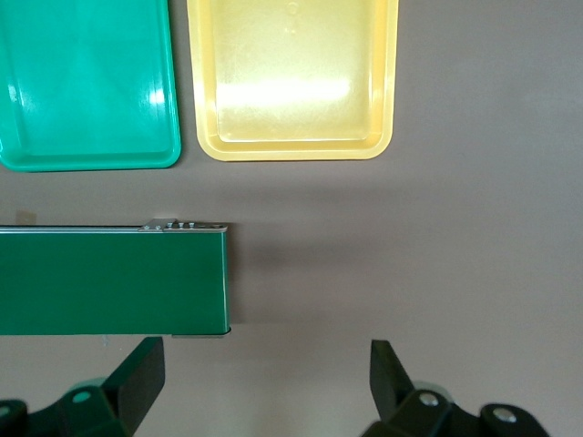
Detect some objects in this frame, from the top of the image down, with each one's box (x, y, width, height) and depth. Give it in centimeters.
yellow plastic tray: [188, 0, 210, 161], 48.1 cm
green plastic tray: [0, 0, 180, 171], 47.8 cm
green metal box: [0, 219, 230, 117], 47.4 cm

